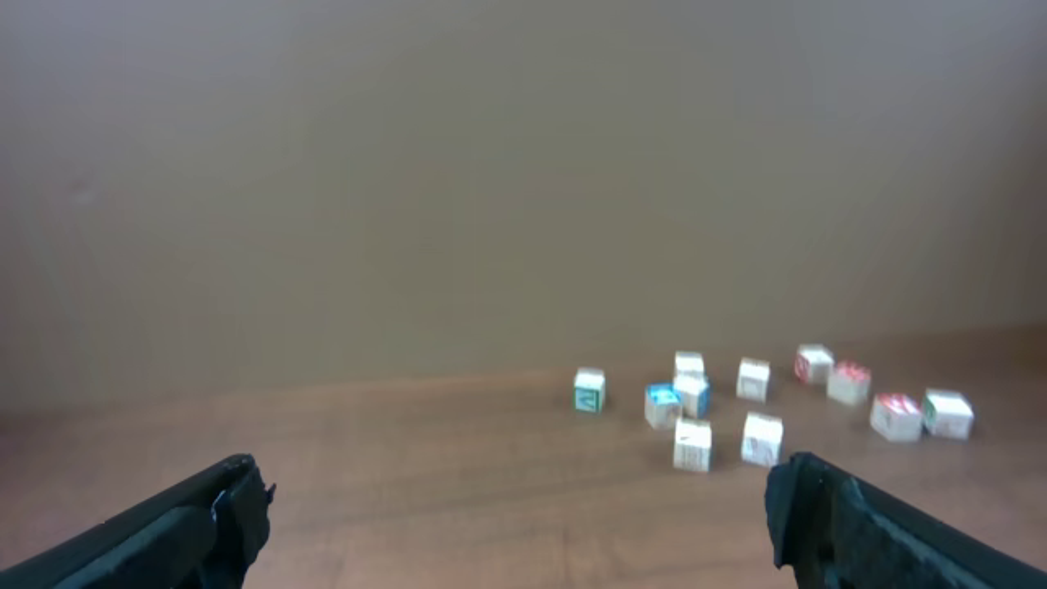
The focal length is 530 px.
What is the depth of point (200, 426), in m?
0.561
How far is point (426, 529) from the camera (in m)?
0.416
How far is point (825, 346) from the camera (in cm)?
71.9
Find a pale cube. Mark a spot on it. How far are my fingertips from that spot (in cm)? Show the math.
Where the fingertips would meet: pixel (519, 483), depth ≈ 9.5 cm
Pale cube: pixel (692, 450), depth ≈ 46.9 cm
Ahead = object depth − fingertip depth = 46.9 − 9.5 = 37.4 cm
Right of the fingertips ≈ 15.0 cm
Down from the fingertips ≈ 10.4 cm
Total distance = √(ahead² + right² + down²) = √(37.4² + 15.0² + 10.4²) = 41.6 cm
